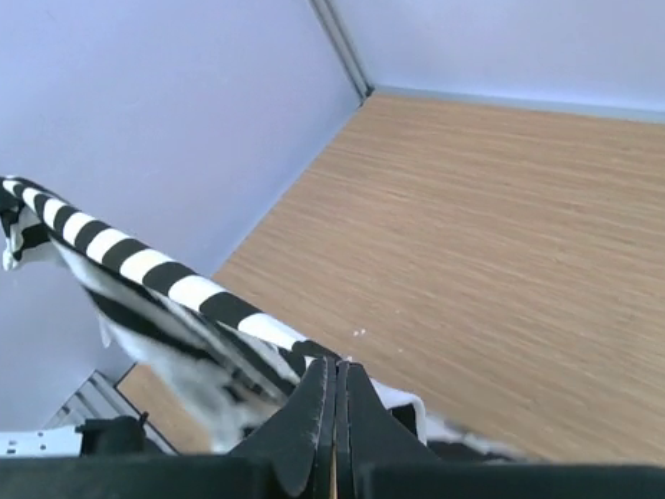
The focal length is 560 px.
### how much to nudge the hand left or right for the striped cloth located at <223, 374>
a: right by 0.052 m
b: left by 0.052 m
b: left by 0.052 m

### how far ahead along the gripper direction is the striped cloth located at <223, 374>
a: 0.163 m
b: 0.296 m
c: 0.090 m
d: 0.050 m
d: 0.050 m

